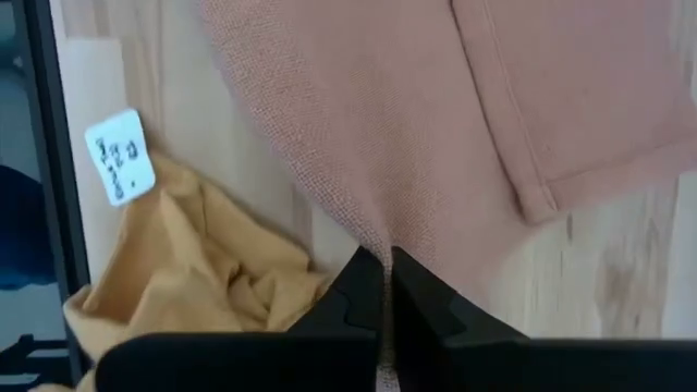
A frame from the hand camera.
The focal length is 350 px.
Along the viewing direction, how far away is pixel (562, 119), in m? It's 0.202 m away.
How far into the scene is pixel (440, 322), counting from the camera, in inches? Estimated at 2.4 in.
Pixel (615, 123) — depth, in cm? It's roughly 20.3 cm from the lens.
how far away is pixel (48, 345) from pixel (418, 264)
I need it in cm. roughly 49.2 cm
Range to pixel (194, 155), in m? About 0.208 m.
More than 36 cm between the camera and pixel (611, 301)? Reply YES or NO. NO
